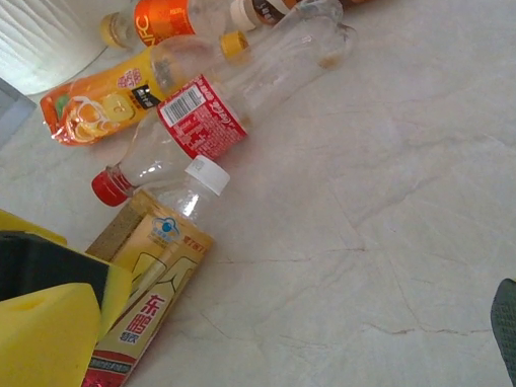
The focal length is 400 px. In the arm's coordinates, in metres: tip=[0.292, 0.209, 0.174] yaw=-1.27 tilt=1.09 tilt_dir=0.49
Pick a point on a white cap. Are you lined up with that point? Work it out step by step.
White cap: at (203, 168)
Spot straight below the gripper: (395, 368)
Gap right in the image ≈ -0.109 m
Gap up in the image ≈ 0.126 m
Image right, in the arm's axes = (cos(yaw), sin(yaw)) = (cos(-1.27), sin(-1.27)) = (0.296, -0.955)
Image up, in the arm's axes = (-sin(yaw), cos(yaw)) = (0.955, 0.296)
Move = gap right × image right + gap up × image up = -0.109 × (0.296, -0.955) + 0.126 × (0.955, 0.296) = (0.088, 0.141) m
New position = tip + move = (0.292, 0.209) + (0.088, 0.141) = (0.380, 0.350) m
Distance to move = √(0.088² + 0.141²) = 0.166 m
Lined up (within 0.02 m)? 0.166 ≥ 0.02, so no
